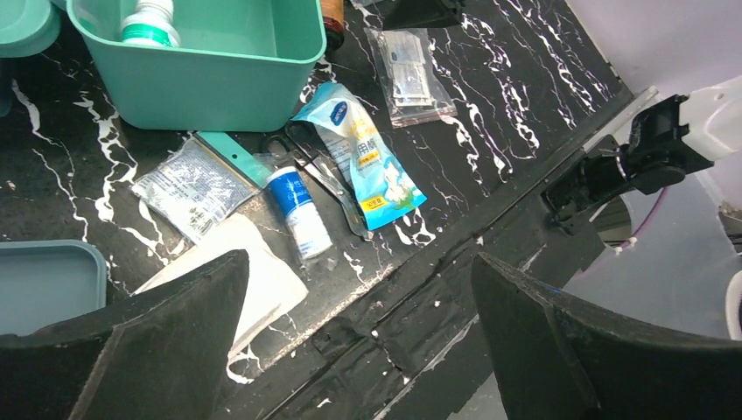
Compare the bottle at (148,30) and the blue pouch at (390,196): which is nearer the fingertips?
the blue pouch

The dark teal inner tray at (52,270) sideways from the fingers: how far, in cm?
left 23.0 centimeters

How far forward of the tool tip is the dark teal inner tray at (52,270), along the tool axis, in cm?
6.3 centimeters

